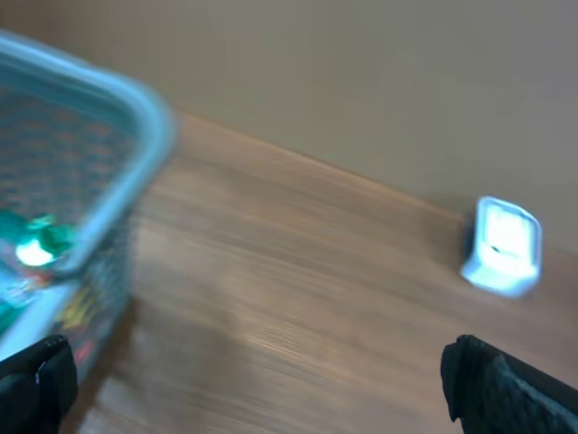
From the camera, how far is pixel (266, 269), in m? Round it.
0.57 m
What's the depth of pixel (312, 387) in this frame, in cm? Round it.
48 cm
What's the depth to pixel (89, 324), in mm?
335 mm
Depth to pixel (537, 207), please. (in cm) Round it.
70 cm
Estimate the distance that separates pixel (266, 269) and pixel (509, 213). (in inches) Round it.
16 in
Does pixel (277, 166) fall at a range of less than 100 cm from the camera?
yes
